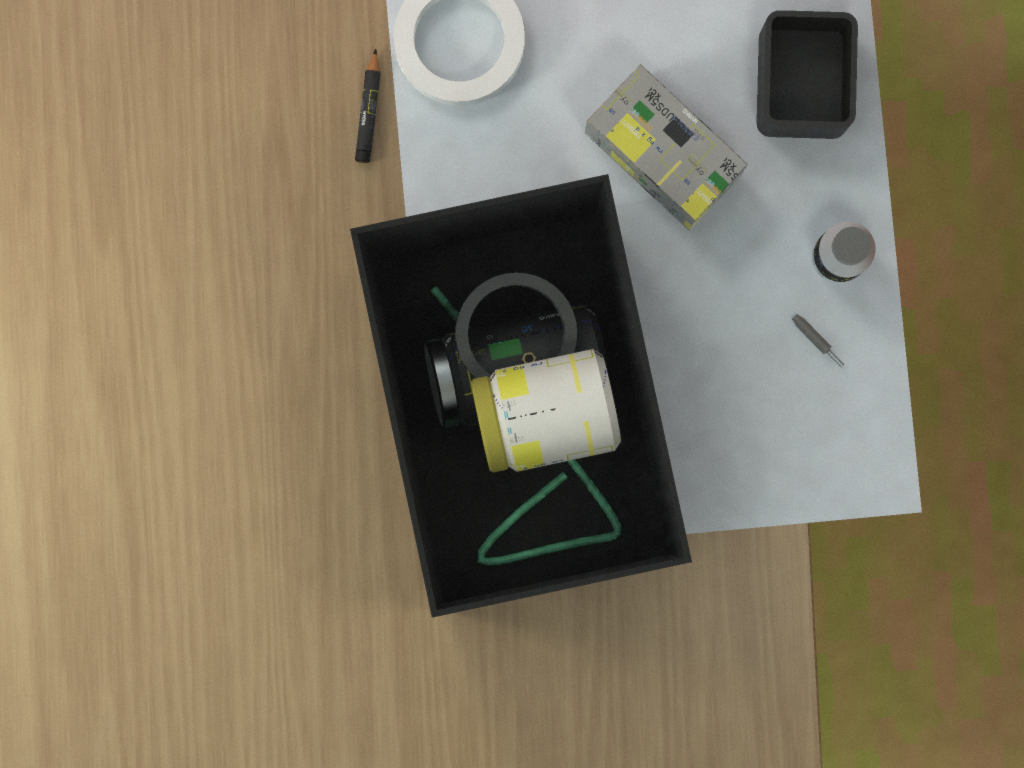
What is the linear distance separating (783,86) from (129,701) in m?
0.75

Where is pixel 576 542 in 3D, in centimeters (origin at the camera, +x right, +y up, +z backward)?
(5.3, -13.1, -229.7)

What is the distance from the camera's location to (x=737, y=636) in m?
2.30

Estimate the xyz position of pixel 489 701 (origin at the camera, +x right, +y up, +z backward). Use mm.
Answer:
(-19, -263, -2300)

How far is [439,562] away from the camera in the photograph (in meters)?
2.30

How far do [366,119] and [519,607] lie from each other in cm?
42.6

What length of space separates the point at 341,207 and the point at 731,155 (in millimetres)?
331

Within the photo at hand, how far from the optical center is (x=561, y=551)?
2303mm

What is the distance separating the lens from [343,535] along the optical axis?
7.569ft

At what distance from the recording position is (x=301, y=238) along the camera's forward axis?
232.0cm

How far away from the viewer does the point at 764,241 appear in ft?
7.61

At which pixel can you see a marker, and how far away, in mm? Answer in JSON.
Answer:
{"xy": [368, 111], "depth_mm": 2313}

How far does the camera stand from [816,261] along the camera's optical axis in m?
2.29

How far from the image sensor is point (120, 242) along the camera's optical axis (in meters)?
2.32

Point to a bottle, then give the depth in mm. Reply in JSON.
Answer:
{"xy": [843, 252], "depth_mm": 2225}

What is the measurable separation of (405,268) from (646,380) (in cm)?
30.8
